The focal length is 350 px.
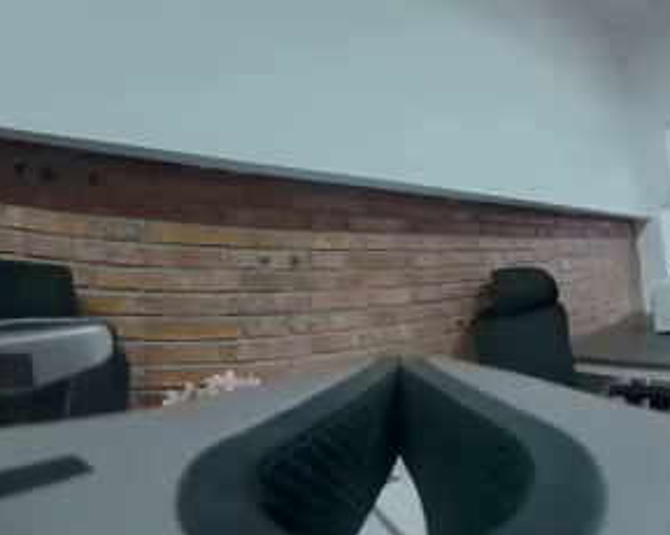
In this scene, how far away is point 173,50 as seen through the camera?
0.733 meters

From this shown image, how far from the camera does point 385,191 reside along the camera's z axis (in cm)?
114.1

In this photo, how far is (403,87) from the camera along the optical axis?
1.017 m

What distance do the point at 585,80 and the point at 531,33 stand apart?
57.6cm

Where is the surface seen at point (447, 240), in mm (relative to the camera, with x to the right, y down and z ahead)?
(413, -90, 1249)

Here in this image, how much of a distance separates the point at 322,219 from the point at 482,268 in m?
0.695

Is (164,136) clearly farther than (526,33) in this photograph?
No

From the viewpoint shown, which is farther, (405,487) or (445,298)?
(445,298)

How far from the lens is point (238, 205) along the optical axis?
948 mm

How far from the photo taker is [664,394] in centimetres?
94.2

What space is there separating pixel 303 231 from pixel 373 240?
234 millimetres

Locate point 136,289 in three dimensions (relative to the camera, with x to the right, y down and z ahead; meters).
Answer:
(-0.484, 0.068, 0.841)

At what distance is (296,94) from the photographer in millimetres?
866

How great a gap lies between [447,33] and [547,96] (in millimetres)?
703

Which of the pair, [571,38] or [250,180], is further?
[571,38]

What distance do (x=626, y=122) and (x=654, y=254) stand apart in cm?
103.9

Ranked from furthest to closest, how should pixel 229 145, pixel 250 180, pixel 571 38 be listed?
pixel 571 38
pixel 250 180
pixel 229 145

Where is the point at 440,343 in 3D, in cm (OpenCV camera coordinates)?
(36.2, 27.4, 121.1)

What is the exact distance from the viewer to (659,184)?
187.7cm

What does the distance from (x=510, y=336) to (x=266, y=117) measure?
3.593 feet

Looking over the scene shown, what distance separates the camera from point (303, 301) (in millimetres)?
1018

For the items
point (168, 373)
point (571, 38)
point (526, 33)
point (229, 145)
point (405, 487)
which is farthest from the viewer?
point (571, 38)

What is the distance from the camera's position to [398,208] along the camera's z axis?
116.5cm
